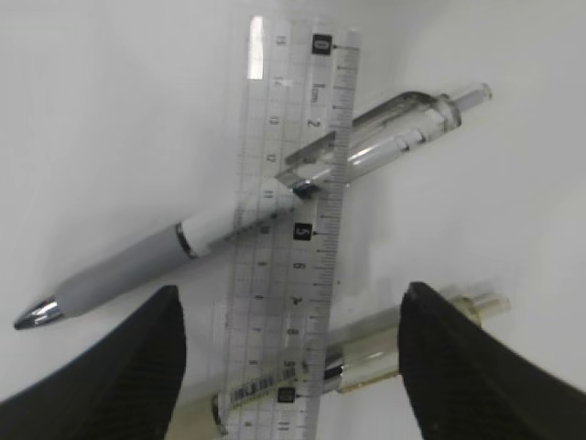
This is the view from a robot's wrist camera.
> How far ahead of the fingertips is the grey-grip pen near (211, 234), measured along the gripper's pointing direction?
12 mm
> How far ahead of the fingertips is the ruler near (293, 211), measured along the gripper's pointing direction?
15 mm
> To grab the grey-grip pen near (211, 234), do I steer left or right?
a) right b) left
b) left
